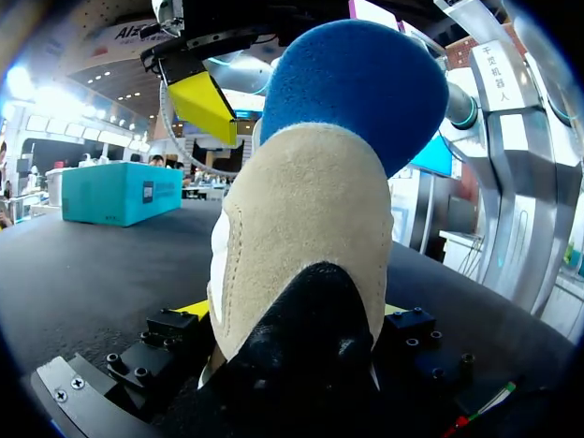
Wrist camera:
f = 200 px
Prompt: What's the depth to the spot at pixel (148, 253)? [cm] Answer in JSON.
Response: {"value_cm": 22.5}

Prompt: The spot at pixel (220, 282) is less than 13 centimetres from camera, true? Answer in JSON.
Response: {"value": true}

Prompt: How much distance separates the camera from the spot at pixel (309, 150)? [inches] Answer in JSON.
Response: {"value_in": 2.4}

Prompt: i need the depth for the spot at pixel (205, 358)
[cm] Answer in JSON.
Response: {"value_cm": 6.3}

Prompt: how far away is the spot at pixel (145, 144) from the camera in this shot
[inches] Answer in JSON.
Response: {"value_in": 204.6}

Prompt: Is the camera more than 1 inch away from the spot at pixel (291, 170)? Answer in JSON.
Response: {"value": true}

